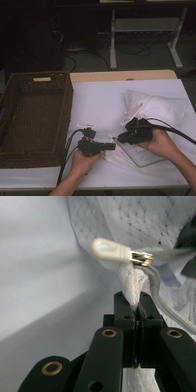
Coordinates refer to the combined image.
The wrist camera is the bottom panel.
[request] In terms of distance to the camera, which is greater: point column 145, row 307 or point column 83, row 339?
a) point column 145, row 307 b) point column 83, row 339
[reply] b
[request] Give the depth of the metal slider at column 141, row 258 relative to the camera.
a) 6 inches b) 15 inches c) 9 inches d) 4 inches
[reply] d
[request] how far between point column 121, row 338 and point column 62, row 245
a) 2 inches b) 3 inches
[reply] b
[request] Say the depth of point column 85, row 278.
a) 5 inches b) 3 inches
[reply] a
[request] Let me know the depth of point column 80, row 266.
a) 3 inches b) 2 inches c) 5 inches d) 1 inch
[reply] c
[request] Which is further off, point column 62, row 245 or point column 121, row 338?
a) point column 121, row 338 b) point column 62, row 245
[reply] b
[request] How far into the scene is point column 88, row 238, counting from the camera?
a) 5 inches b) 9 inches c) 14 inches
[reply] a
